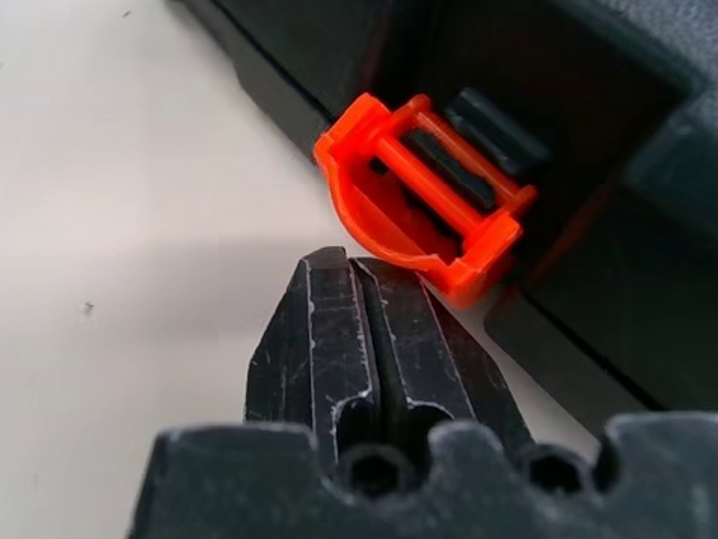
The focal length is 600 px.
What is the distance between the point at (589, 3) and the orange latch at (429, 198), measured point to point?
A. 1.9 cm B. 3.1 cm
B
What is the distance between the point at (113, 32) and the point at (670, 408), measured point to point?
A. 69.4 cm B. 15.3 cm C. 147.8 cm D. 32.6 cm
B
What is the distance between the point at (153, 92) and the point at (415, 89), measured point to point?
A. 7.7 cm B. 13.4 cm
A
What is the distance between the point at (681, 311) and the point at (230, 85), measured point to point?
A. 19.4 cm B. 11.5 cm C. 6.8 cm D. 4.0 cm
B
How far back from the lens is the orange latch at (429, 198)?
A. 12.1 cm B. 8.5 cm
B
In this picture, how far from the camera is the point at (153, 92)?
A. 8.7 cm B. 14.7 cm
B
